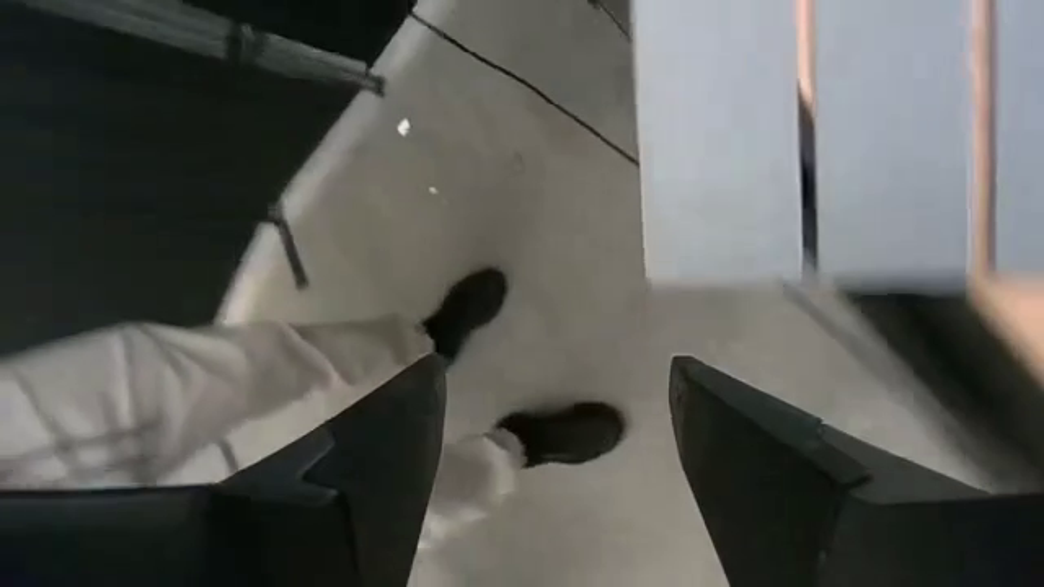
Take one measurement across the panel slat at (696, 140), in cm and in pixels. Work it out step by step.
True size ≈ 4.1 cm
Opposite edges: (640, 142), (796, 138)
Size in the image = √((796 - 640)² + (142 - 138)²) = 156 px
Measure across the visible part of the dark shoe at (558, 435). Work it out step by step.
True size ≈ 21.3 cm
Opposite edges: (520, 442), (623, 426)
Size in the image = √((623 - 520)² + (442 - 426)²) = 104 px
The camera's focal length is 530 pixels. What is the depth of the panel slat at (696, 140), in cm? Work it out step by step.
Depth = focal length × true size / size in the image = 530 × 4.1 / 156 = 13.9 cm
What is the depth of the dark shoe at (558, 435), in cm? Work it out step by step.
Depth = focal length × true size / size in the image = 530 × 21.3 / 104 = 108.5 cm
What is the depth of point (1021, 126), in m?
0.11
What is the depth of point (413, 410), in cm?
8.1
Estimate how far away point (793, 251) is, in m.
0.14
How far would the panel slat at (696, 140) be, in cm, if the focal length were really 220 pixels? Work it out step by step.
Depth = focal length × true size / size in the image = 220 × 4.1 / 156 = 5.8 cm
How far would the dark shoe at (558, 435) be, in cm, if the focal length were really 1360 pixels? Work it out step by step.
Depth = focal length × true size / size in the image = 1360 × 21.3 / 104 = 278.5 cm
